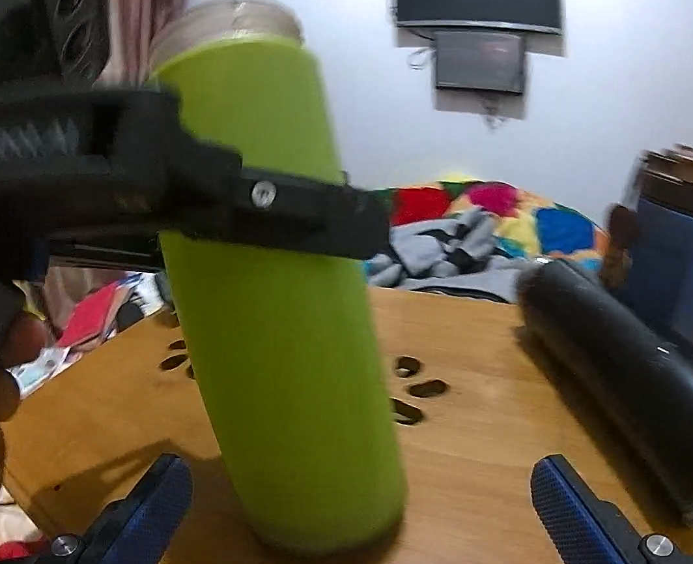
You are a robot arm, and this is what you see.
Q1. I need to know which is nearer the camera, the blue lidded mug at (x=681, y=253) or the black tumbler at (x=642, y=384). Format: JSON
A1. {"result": "black tumbler"}

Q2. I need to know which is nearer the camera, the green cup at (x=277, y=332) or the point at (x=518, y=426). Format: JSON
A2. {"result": "green cup at (x=277, y=332)"}

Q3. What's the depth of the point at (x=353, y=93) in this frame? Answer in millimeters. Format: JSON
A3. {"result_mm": 1856}

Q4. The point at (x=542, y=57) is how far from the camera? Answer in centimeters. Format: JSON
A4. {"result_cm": 143.0}

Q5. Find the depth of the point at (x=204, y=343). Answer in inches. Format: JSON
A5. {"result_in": 4.3}

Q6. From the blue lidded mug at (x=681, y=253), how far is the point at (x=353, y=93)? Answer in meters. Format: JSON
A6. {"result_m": 1.919}

